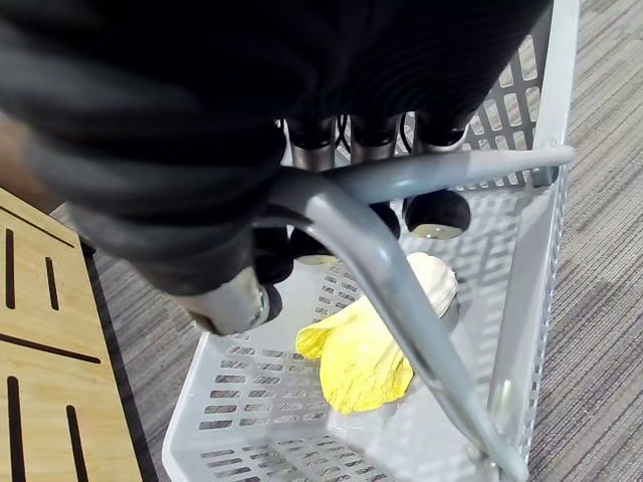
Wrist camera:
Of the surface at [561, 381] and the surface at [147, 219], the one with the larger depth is the surface at [561, 381].
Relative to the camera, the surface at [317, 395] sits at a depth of 33.9 cm.
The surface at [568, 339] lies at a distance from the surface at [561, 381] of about 5.9 cm.
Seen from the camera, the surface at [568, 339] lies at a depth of 42.9 cm.
